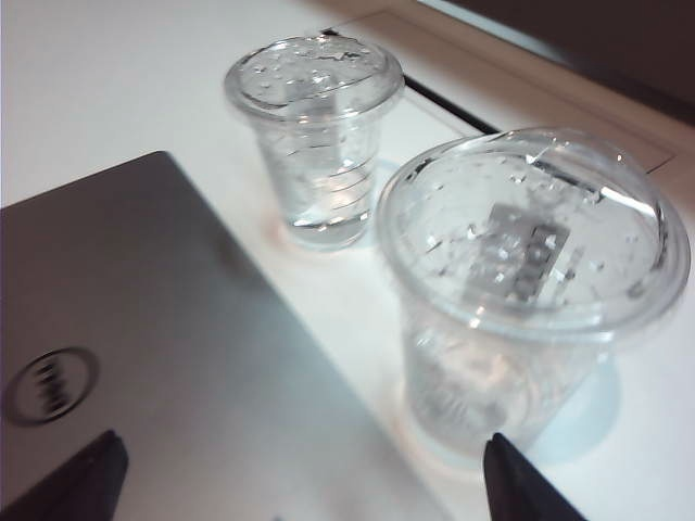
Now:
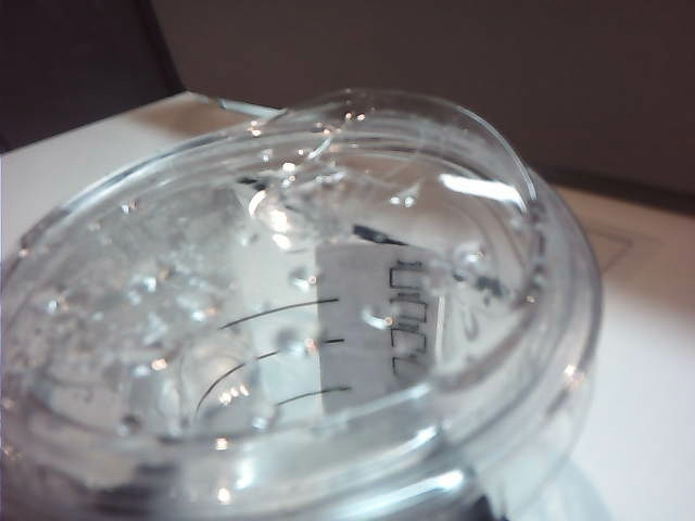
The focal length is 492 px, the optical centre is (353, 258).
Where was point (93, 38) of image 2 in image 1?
out of view
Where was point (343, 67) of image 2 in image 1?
out of view
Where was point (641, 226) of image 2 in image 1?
[681, 143]
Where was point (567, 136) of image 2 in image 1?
[643, 51]
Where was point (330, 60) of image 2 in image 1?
out of view
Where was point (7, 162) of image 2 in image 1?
out of view
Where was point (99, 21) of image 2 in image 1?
out of view
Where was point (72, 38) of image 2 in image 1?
out of view
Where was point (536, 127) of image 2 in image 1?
[619, 37]
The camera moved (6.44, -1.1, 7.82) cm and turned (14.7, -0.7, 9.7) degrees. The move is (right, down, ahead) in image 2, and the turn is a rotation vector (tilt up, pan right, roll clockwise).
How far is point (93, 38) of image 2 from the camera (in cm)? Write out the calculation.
In image 1: out of view, so can't triangulate
Estimated depth ≈ 282.3 cm
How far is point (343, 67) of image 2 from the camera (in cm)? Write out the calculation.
In image 1: out of view, so can't triangulate
Estimated depth ≈ 50.3 cm
